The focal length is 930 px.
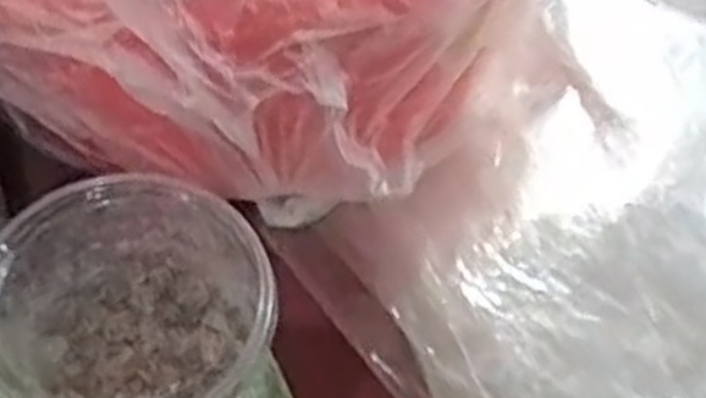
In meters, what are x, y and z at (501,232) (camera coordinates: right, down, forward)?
(0.070, 0.016, 0.441)

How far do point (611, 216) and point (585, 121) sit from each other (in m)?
0.060

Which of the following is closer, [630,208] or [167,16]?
[167,16]

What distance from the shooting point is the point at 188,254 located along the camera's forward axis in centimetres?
42.3

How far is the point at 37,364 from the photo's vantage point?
401 millimetres

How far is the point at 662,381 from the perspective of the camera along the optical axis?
1.318 feet

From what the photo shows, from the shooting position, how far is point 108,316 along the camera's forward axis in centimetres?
41.3

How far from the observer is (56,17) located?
346 mm

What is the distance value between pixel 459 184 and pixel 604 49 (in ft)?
0.401

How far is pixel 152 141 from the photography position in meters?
0.419

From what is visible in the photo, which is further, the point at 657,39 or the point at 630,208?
the point at 657,39

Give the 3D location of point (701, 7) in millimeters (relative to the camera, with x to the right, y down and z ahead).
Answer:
(196, -107, 530)

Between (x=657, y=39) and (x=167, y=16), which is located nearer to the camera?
(x=167, y=16)

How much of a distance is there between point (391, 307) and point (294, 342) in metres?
0.048

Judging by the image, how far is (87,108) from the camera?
1.335 ft

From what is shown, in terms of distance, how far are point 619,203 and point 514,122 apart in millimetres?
78

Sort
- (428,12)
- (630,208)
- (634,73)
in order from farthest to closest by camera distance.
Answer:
(634,73), (630,208), (428,12)

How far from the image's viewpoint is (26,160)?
47.3 cm

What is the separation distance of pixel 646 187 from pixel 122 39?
0.255 m

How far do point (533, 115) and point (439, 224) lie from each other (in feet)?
0.289

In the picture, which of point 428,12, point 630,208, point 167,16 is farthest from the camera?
point 630,208

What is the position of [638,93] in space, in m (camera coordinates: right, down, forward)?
(0.153, -0.056, 0.504)

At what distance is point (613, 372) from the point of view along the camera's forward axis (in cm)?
40.4
